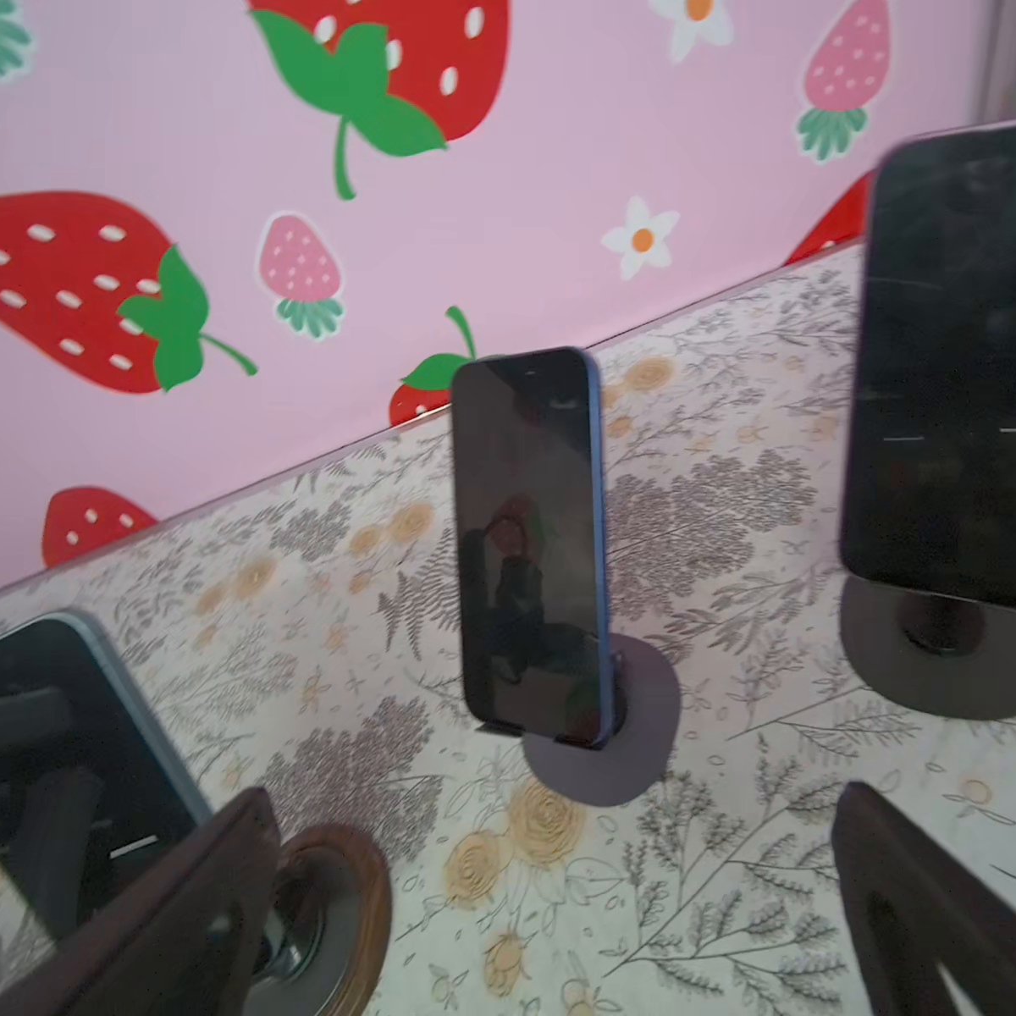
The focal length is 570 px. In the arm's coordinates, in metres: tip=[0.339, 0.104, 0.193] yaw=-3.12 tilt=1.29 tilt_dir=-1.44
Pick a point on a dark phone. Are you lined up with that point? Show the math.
Dark phone: at (37, 735)
Where the gripper would land if lowered straight down: (724, 986)
Offset right in the picture ~ -0.199 m
Offset up in the picture ~ 0.056 m
Picture right, in the arm's axes = (cos(yaw), sin(yaw)) = (cos(-3.12), sin(-3.12)) = (-1.000, -0.022)
Picture up, in the arm's axes = (-sin(yaw), cos(yaw)) = (0.022, -1.000)
Move = offset right * picture right + offset up * picture up = -0.199 * (-1.000, -0.022) + 0.056 * (0.022, -1.000) = (0.200, -0.052) m
New position = tip + move = (0.339, 0.104) + (0.200, -0.052) = (0.539, 0.052) m
Distance to move = sqrt(0.200**2 + (-0.052)**2) = 0.207 m
Lined up (within 0.02 m)? 0.207 >= 0.02, so no
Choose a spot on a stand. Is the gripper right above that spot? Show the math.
Stand: at (952, 658)
Where the gripper would land if lowered straight down: (724, 986)
Offset right in the picture ~ 0.122 m
Offset up in the picture ~ 0.099 m
Picture right, in the arm's axes = (cos(yaw), sin(yaw)) = (cos(-3.12), sin(-3.12)) = (-1.000, -0.022)
Picture up, in the arm's axes = (-sin(yaw), cos(yaw)) = (0.022, -1.000)
Move = offset right * picture right + offset up * picture up = 0.122 * (-1.000, -0.022) + 0.099 * (0.022, -1.000) = (-0.120, -0.102) m
New position = tip + move = (0.339, 0.104) + (-0.120, -0.102) = (0.219, 0.002) m
Distance to move = sqrt((-0.120)**2 + (-0.102)**2) = 0.157 m
Lined up (within 0.02 m)? 0.157 >= 0.02, so no
